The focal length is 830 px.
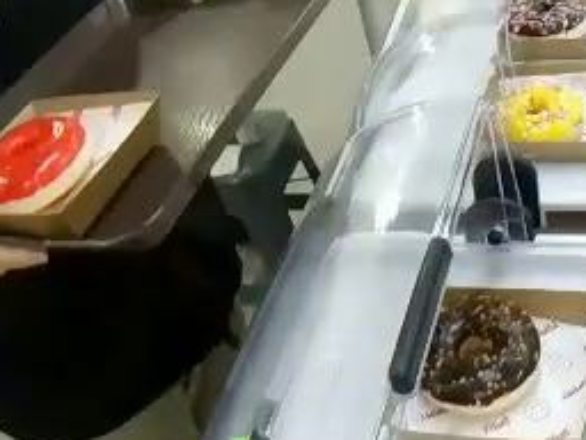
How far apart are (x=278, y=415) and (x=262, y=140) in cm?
121.3

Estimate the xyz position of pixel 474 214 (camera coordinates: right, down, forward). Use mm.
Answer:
(143, -4, 645)

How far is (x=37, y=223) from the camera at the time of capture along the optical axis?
1.590 feet

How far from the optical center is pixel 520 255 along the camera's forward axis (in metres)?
0.64

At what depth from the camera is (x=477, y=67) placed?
592 millimetres

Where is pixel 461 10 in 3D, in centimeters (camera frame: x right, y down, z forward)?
(13.7, -17.5, 66.7)

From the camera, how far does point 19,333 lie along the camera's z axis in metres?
0.70

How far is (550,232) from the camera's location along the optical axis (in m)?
0.67

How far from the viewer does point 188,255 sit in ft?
2.77

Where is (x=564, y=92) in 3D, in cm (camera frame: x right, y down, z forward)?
(25.9, -12.3, 76.2)

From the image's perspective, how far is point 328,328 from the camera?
2.110 ft

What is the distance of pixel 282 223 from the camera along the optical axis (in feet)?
5.89

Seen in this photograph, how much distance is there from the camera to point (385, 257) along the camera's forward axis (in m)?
0.68
